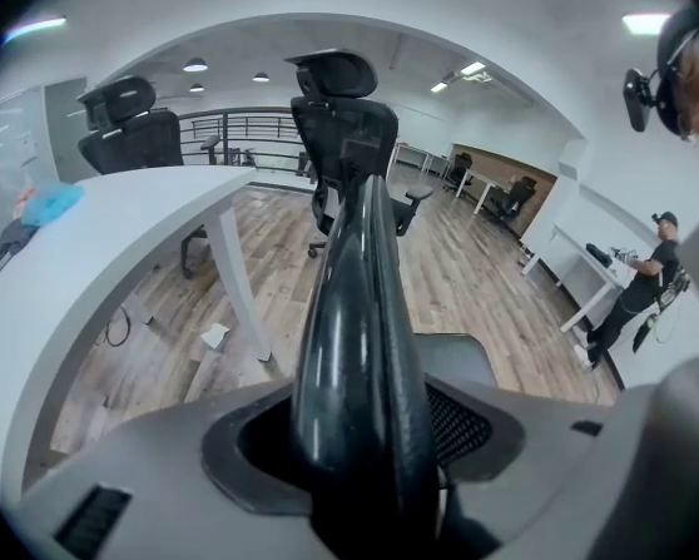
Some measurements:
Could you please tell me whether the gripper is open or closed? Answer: The gripper looks closed, with its dark fingers pressed together.
Determine whether point column 430, row 158 or the backrest near column 335, row 130 is closer to the camera. Answer: the backrest near column 335, row 130
Which sits further from the lens, point column 492, row 177 or point column 484, row 342? Answer: point column 492, row 177
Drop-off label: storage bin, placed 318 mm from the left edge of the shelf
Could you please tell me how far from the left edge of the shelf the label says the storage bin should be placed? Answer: The label says the storage bin should be placed 318 mm from the left edge of the shelf.
From this vantage point, how far off is point column 306, row 173? Answer: 8.9 feet
How much distance separates the camera from point column 286, row 257? Answer: 4.6 feet
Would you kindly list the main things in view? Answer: Office chairs, white tables, railing, ceiling lights, people, gripper
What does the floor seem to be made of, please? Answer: Wood or wood-look planks
